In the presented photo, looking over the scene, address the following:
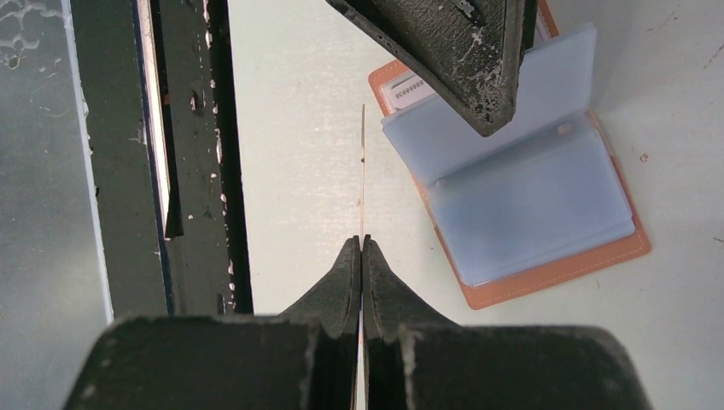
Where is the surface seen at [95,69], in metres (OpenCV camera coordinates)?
(-0.207, -0.104, 0.279)

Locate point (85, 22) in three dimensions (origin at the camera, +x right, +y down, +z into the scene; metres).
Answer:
(-0.212, -0.138, 0.276)

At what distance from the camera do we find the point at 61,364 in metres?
0.334

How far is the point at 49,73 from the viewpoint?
11.49 inches

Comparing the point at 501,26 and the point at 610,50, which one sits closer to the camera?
the point at 501,26

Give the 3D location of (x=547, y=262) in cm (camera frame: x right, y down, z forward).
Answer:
(10.4, 3.3, 20.8)

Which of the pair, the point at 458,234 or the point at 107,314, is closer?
the point at 458,234

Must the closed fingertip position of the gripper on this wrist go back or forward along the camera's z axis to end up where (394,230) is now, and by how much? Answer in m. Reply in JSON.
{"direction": "forward", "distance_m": 0.088}

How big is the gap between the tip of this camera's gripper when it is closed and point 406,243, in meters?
0.092

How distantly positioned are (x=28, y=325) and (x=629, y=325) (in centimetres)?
48.3

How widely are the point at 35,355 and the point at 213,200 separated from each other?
0.254 m

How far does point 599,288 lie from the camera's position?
8.24 inches

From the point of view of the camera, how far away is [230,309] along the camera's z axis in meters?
0.279

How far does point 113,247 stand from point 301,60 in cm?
21.6

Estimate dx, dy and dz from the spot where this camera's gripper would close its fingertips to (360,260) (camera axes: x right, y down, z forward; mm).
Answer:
(0, 0, -34)

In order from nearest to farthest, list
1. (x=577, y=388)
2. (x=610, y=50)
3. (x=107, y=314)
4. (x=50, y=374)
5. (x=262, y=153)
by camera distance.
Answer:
(x=577, y=388), (x=610, y=50), (x=262, y=153), (x=107, y=314), (x=50, y=374)

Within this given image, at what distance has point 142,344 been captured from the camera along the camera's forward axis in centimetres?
3.1

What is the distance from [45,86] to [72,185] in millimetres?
82

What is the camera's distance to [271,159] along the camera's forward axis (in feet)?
0.837

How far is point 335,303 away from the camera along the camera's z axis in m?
0.083

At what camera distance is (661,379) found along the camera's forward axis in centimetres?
20.7

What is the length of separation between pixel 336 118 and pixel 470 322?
0.156 meters

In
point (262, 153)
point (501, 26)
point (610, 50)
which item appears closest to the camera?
point (501, 26)

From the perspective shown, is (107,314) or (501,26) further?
(107,314)

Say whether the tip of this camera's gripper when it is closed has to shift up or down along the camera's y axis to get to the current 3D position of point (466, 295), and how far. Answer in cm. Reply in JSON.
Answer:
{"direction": "down", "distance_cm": 3.9}

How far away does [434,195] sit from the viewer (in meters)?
0.219

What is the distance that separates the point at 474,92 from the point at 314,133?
0.145 metres
